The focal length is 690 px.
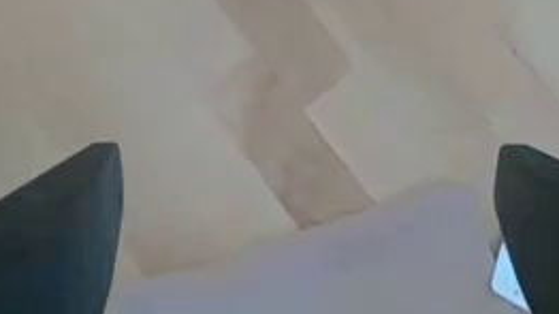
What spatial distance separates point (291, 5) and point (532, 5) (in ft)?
0.550

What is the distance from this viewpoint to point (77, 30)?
1.504 feet

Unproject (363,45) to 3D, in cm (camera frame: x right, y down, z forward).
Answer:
(5.7, -7.6, 46.4)

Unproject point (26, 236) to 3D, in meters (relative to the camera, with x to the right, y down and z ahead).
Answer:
(-0.027, 0.008, 0.073)

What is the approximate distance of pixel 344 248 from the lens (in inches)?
16.99

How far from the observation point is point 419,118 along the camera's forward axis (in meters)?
0.457

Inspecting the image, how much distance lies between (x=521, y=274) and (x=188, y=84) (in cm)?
37.1

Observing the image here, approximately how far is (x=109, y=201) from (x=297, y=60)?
1.229 feet

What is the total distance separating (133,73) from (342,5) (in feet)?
0.492

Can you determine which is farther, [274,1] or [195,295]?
[274,1]

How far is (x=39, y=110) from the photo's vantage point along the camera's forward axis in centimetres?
44.8

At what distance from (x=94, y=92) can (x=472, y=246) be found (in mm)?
258

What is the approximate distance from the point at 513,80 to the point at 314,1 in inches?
5.64

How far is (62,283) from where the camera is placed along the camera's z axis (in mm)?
80

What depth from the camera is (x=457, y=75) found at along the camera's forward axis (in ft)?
1.517

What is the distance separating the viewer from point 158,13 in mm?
463

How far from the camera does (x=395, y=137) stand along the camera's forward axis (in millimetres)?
454

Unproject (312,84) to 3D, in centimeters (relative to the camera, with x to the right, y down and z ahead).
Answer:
(2.2, -4.9, 45.9)

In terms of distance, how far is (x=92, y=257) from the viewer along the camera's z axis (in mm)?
90
